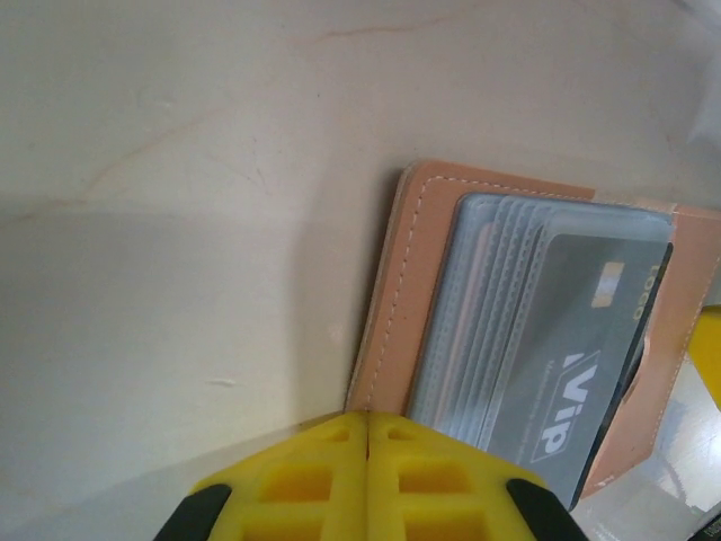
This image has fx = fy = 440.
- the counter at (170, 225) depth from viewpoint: 2.4 in
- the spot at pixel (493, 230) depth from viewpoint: 3.1 in
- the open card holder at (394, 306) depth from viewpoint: 3.1 in
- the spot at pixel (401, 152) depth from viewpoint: 3.0 in
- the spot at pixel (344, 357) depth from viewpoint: 3.4 in
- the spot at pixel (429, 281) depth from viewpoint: 3.2 in
